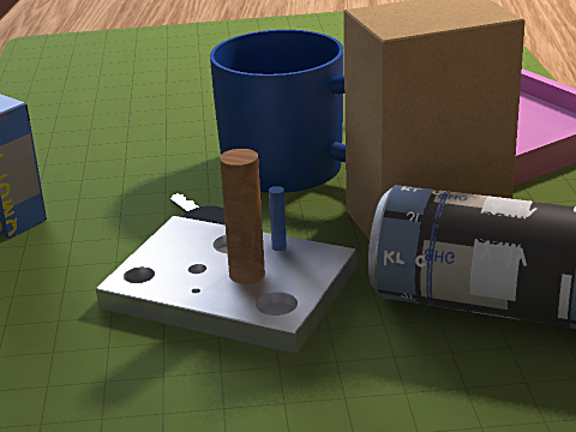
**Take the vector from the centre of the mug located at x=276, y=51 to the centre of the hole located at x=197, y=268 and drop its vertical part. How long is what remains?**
14cm.

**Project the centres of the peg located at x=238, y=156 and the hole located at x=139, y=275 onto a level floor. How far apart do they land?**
5cm.

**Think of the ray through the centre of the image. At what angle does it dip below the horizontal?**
29°.

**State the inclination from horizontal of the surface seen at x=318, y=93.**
89°.

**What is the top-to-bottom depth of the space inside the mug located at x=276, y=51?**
7cm.

